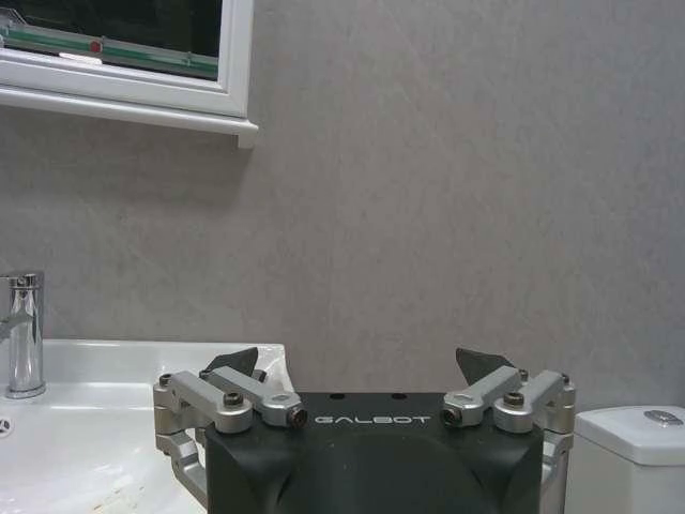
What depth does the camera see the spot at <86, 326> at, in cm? 72.7 cm
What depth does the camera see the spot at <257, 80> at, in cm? 78.0 cm
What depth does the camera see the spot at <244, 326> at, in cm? 79.3 cm
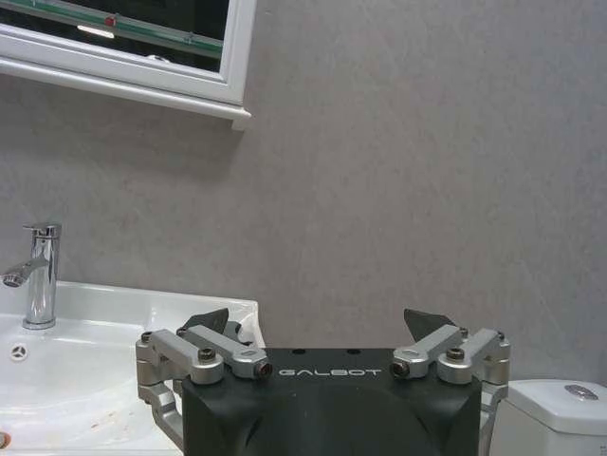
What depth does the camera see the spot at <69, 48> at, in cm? 61.3 cm
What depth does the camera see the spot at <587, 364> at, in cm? 105.6 cm
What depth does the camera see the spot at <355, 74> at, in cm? 85.1 cm
